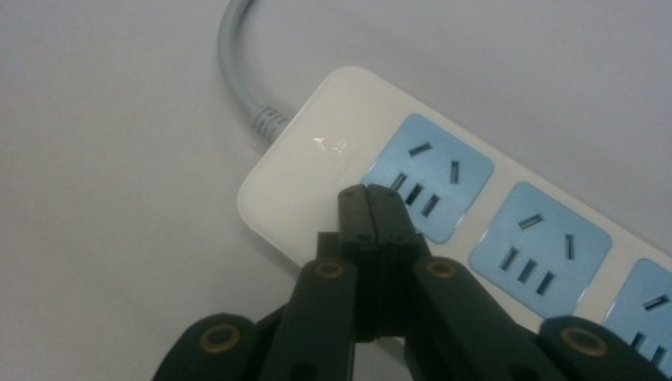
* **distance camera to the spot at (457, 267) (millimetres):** 72
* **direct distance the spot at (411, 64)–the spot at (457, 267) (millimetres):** 114
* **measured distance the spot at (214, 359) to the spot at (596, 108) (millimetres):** 176
